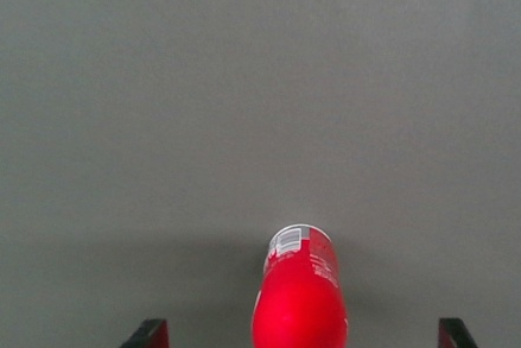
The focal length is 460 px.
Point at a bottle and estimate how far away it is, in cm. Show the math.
Location: (299, 314)
Opposite edges: (253, 339), (345, 339)
Size in pixels = 345 − 253 = 92 px
True size ≈ 4.2 cm
Distance = focal length × true size ÷ size in pixels = 460 × 4.2 ÷ 92 = 21.0 cm
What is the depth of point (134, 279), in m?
0.331
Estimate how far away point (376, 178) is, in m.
0.316
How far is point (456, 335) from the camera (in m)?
0.123
